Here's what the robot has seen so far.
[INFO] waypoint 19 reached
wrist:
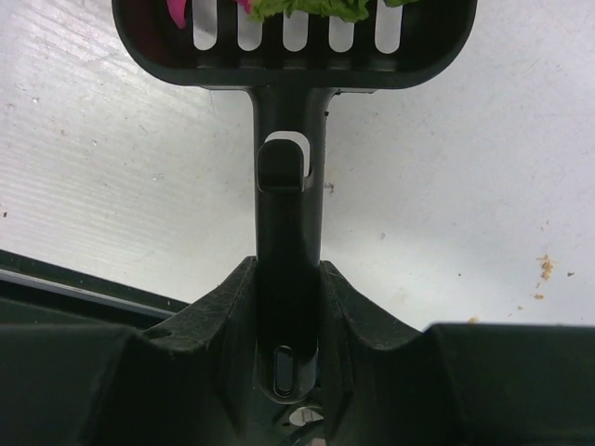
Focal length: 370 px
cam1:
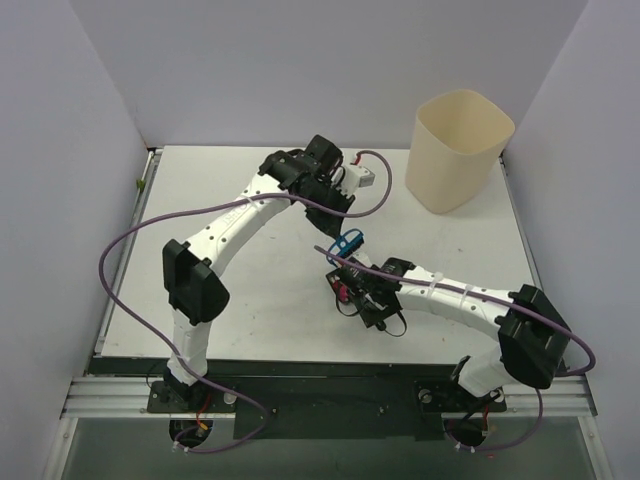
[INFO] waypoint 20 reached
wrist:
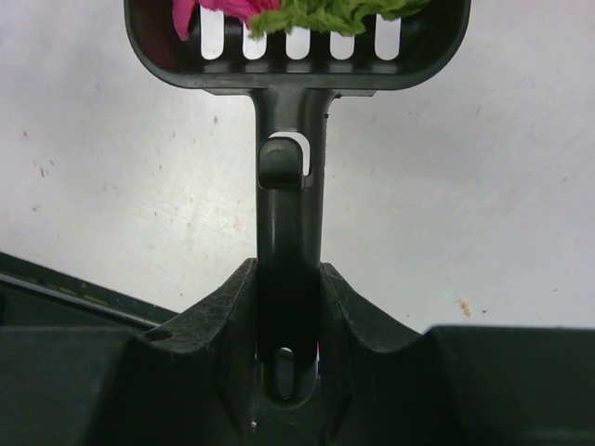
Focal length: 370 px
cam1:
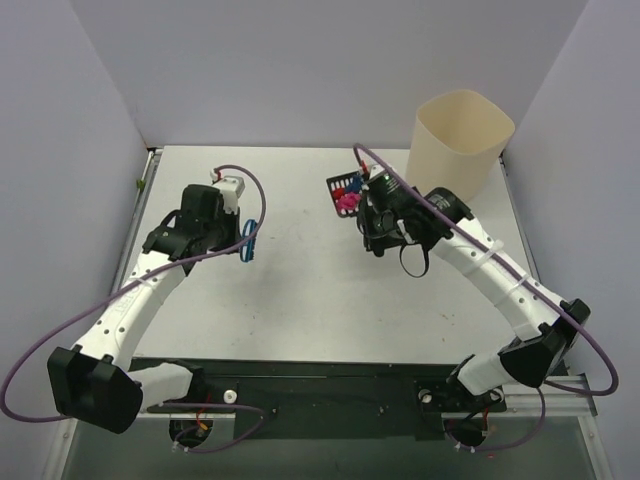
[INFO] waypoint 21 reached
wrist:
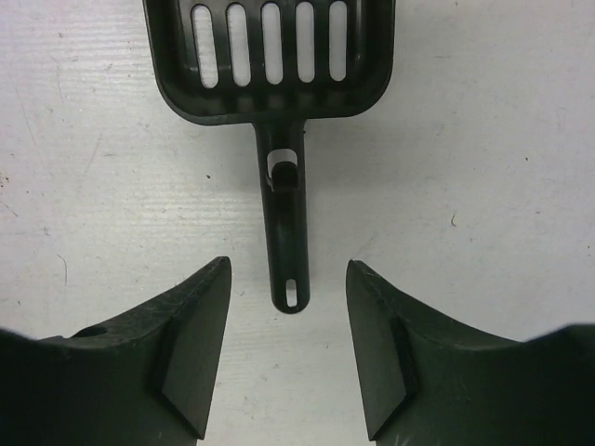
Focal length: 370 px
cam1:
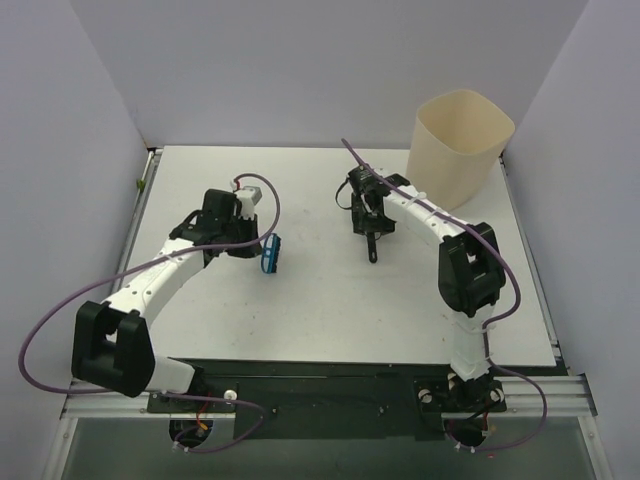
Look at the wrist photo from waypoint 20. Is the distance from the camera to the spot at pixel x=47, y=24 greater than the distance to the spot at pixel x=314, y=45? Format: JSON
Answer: {"answer": true}
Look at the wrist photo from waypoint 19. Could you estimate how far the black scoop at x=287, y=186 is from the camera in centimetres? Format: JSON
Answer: {"answer_cm": 11.4}
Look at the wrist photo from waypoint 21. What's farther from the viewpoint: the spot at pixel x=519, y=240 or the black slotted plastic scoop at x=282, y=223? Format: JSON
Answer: {"answer": "spot at pixel x=519, y=240"}
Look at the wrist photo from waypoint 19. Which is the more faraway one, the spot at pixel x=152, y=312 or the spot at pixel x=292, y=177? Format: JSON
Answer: {"answer": "spot at pixel x=152, y=312"}
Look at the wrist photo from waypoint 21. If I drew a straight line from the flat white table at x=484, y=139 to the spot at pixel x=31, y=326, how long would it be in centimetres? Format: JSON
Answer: {"answer_cm": 29.1}
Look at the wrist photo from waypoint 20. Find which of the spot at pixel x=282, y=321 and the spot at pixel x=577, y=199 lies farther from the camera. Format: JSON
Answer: {"answer": "spot at pixel x=577, y=199"}
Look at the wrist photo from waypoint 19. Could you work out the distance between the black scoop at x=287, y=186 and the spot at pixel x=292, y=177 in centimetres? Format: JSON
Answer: {"answer_cm": 0.4}
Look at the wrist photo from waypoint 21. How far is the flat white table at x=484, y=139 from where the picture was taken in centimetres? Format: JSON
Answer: {"answer_cm": 20.3}
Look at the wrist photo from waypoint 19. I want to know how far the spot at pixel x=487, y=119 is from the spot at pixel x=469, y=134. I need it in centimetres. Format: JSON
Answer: {"answer_cm": 1.0}
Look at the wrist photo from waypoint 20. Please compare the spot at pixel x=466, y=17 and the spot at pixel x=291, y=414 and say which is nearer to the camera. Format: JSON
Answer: {"answer": "spot at pixel x=466, y=17"}
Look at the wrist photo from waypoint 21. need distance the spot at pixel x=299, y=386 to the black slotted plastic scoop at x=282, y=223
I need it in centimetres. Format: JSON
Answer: {"answer_cm": 13.9}
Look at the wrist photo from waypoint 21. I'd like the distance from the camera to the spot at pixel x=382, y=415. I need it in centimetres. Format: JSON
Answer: {"answer_cm": 9.3}
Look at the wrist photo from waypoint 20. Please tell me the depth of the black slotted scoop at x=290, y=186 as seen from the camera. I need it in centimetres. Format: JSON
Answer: {"answer_cm": 11.6}
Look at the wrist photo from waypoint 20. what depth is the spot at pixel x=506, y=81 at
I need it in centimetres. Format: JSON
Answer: {"answer_cm": 34.2}
